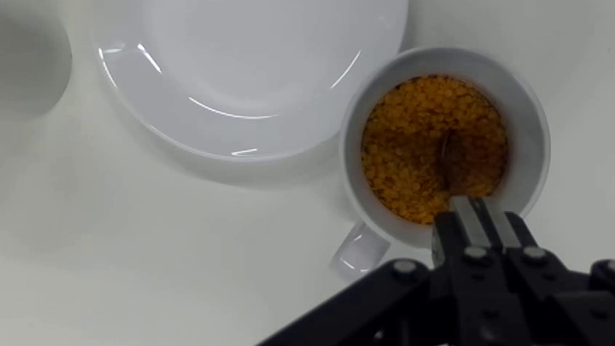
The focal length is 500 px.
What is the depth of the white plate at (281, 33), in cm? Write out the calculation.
Physical size ≈ 18.5 cm
Edges: (93, 33), (403, 33)
Size in pixels = 403 - 93 = 310 px
Depth = focal length × physical size / size in pixels = 500 × 18.5 / 310 = 29.8 cm
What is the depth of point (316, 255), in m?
0.310
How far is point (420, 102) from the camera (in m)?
0.204
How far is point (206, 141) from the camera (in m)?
0.302
